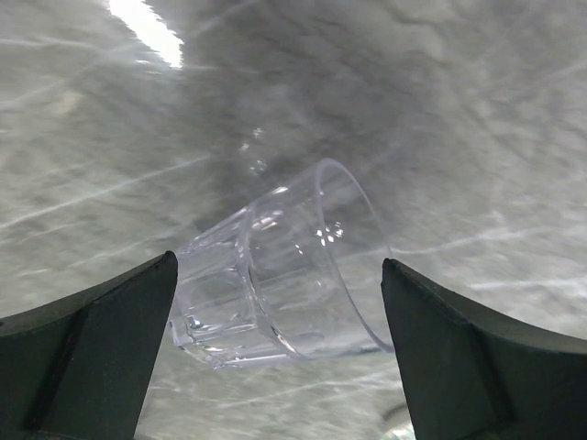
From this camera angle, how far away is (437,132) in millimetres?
166

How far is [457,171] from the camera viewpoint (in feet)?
0.588

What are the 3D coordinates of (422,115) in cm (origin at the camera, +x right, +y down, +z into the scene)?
(5.8, -4.8, 16.0)

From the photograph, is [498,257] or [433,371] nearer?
[433,371]

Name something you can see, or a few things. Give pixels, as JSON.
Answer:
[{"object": "loose glass", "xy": [275, 284]}]

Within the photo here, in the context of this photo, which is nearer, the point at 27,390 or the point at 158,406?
the point at 27,390

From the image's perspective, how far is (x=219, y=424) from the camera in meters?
0.356

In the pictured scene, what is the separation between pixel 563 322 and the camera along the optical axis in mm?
264

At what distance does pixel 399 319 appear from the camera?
0.403ft

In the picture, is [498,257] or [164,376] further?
[164,376]

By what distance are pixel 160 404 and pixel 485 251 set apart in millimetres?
302

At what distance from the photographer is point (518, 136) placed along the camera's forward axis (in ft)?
0.551

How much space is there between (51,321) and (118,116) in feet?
0.348

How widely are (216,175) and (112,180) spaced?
5.2cm

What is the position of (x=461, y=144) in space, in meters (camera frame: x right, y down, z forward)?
(0.081, -0.037, 0.170)

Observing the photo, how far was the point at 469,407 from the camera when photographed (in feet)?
0.244

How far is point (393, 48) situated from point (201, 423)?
0.366 metres

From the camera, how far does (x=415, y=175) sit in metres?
0.180
